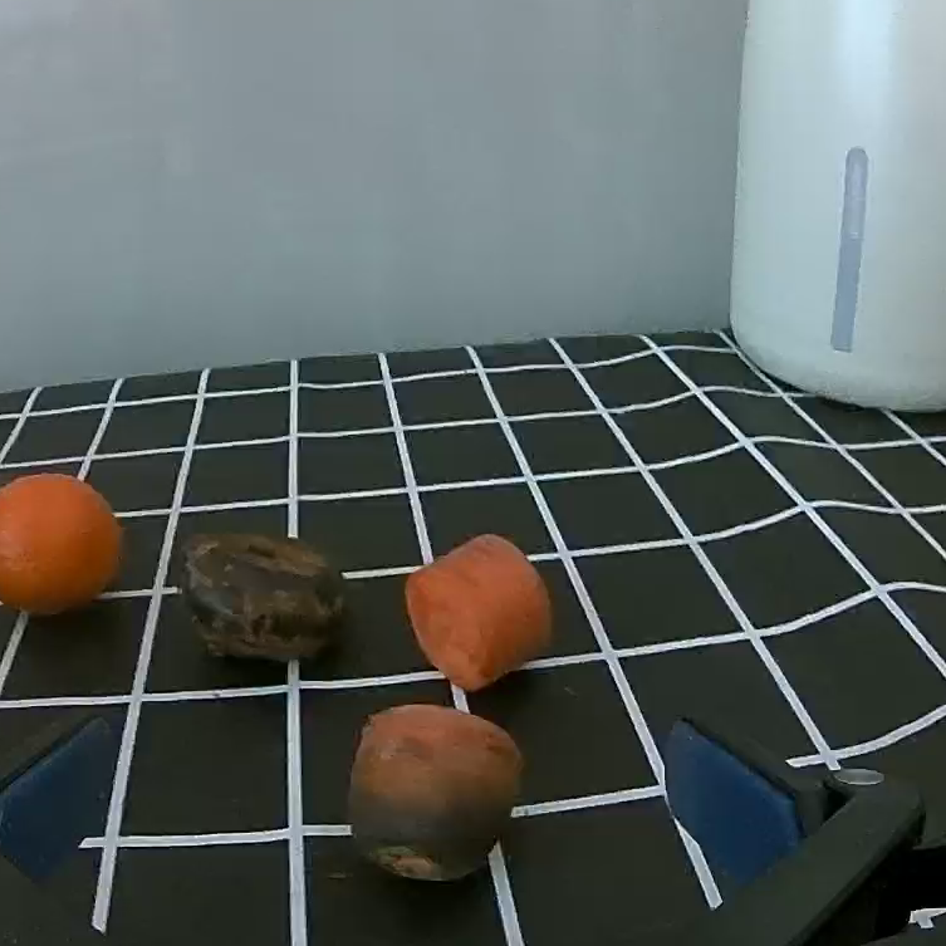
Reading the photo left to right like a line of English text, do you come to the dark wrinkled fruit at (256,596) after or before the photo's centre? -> Before.
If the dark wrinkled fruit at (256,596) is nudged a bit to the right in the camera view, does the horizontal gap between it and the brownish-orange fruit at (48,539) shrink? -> No.
